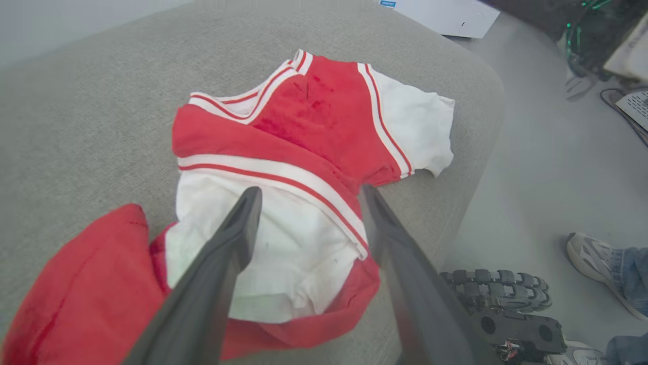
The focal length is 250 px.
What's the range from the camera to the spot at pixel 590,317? 0.572 m
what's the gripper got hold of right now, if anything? It isn't clearly gripping anything; its fingers are apart over the red and white garment.
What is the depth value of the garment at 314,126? 0.224 m
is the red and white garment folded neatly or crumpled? Crumpled, not neatly folded.
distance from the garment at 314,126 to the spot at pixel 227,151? 0.087 m
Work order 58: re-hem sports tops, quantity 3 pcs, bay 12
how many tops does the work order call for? The work order calls for 3 pcs.
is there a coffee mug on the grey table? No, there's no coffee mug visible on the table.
